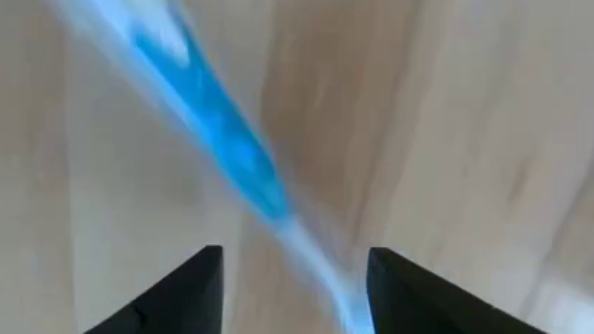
[request] Is the surface at column 425, row 135 nearer the camera than the surface at column 10, row 195, or is it the reverse? Return JSON.
[reply] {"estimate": "surface at column 10, row 195"}
[request] What's the length of the vector from the surface at column 289, row 20 to the surface at column 6, row 328, in mm? Return JSON.
[reply] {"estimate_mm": 106}
[request] Are the camera and the surface at column 255, row 164 separated by more than 200 mm? Return JSON.
[reply] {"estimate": false}
[request] If I'm looking through this camera, how far away is the surface at column 289, row 20, in mm? Return JSON.
[reply] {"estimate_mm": 106}
[request] Need depth of the surface at column 23, row 122 from the camera. [mm] Return JSON.
[reply] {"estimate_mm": 96}
[request] what is distance between the surface at column 23, row 122 and the surface at column 10, row 195
[mm] Return JSON.
[reply] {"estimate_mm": 18}
[request] Determine the distance from the surface at column 425, row 135 to the surface at column 340, row 5. [mm] Return JSON.
[reply] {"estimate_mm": 43}
[request] Camera-to-surface at column 340, row 5 range, in mm? Return JSON.
[reply] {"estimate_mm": 108}
